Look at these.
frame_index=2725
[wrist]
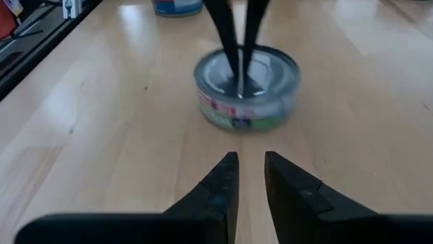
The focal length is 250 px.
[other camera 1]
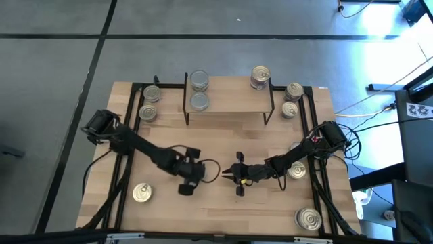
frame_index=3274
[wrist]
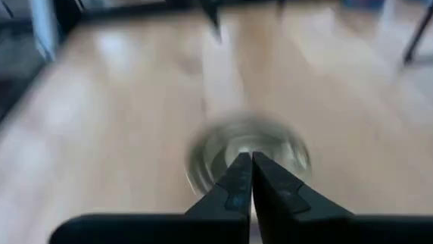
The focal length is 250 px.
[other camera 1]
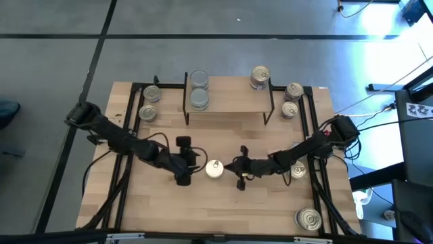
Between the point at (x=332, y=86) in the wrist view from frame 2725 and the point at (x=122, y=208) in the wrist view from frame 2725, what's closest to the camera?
point at (x=122, y=208) in the wrist view from frame 2725
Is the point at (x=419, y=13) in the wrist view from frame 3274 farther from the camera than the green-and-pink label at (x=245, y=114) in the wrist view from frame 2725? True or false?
True.
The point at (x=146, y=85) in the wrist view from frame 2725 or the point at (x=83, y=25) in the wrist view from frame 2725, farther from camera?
point at (x=83, y=25) in the wrist view from frame 2725
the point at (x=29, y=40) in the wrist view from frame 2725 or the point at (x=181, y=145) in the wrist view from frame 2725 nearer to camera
point at (x=181, y=145) in the wrist view from frame 2725
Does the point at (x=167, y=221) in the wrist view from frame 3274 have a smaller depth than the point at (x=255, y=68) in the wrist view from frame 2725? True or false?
True.
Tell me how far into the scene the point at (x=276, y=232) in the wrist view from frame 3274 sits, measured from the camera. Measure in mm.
68
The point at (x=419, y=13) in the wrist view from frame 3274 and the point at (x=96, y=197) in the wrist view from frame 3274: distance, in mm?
534
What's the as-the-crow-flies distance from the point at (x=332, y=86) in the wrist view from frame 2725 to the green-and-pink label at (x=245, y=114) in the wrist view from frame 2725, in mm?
107
